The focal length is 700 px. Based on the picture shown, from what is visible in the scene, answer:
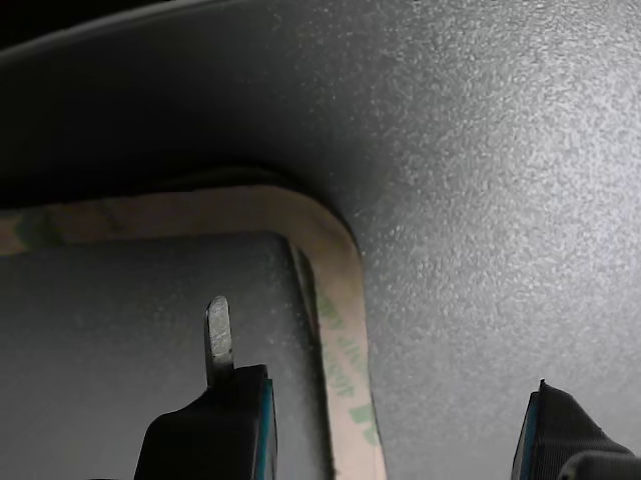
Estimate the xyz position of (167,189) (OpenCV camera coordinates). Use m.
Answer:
(-0.037, -0.015, 0.152)

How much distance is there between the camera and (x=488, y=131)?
0.495 ft

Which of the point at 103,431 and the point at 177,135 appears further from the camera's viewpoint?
the point at 103,431

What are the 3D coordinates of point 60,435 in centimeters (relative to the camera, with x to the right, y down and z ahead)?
(-8.7, 5.8, 19.7)

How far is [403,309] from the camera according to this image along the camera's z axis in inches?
6.80

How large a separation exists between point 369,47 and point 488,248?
5.7 cm

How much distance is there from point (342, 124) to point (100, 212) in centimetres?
5.9

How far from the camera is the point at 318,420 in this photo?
188 mm

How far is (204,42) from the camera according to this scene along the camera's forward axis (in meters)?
0.142

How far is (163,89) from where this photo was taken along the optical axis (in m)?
0.147

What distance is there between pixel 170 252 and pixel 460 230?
0.070m

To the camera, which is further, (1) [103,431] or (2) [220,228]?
(1) [103,431]

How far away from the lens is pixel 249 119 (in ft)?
0.494

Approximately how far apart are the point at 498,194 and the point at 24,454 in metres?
0.171

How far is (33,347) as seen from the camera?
0.181m

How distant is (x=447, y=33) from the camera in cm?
14.1

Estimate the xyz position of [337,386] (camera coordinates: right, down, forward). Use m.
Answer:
(0.001, 0.033, 0.171)

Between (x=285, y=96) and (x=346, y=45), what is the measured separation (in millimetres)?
18

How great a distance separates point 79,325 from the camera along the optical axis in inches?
6.98

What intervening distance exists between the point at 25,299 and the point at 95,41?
0.249 ft
